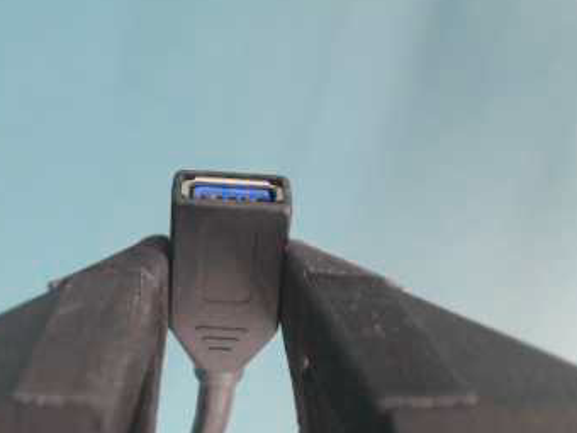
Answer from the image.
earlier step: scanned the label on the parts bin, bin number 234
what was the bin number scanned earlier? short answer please bin number 234
How far into the scene is the socket near (x=229, y=250), counting from the camera? Answer in centimeters. Reply in plain English. From the lens, the socket near (x=229, y=250) is about 15.6 centimeters away.
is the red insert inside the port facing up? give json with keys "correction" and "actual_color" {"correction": "the insert inside the port isn't red", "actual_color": "blue"}
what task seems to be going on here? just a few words gripping a usb cable connector
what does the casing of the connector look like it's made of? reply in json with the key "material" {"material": "plastic"}
